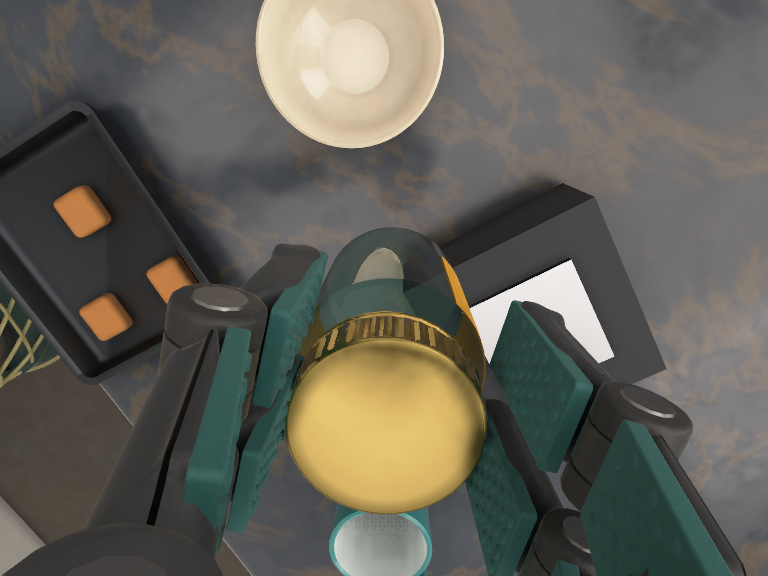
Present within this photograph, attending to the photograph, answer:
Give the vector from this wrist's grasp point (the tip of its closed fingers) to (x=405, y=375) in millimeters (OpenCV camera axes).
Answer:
(2, -4, -3)

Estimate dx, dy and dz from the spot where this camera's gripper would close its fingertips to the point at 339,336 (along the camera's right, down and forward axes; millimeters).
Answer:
(-15, -13, 3)

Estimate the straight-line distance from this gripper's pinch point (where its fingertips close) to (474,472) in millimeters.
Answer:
30

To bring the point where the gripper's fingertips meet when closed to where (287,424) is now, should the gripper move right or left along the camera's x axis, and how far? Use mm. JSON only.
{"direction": "left", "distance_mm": 27}

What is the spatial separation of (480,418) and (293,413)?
4.6cm

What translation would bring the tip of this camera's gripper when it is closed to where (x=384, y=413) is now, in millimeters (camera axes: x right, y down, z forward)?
(-3, 6, 0)

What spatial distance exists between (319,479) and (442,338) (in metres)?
0.048

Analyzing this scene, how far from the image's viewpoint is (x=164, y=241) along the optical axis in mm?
422

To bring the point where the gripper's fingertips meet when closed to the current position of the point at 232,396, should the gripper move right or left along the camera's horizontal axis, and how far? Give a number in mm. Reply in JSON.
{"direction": "left", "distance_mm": 22}

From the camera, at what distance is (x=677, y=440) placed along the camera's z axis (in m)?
0.084

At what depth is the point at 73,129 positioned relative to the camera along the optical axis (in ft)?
1.294

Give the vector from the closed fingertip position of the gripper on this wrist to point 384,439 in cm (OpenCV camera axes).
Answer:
(-0.3, 1.3, 0.2)

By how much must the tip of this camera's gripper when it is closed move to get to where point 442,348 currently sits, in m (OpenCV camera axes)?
(0.011, -0.010, 0.000)

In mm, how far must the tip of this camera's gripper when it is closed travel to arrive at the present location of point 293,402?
26

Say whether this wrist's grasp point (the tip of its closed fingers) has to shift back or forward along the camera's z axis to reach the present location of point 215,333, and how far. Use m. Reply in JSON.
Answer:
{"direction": "back", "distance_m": 0.050}

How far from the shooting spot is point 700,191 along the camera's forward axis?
39.9 centimetres

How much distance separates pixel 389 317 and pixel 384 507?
0.164 ft

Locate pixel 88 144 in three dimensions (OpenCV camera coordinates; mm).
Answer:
(-228, -111, 399)

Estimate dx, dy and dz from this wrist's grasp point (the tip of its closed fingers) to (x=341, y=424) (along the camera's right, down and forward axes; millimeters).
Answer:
(-14, 9, 1)

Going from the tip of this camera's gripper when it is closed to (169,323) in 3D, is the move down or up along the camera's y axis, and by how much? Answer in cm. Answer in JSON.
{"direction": "up", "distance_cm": 2.0}
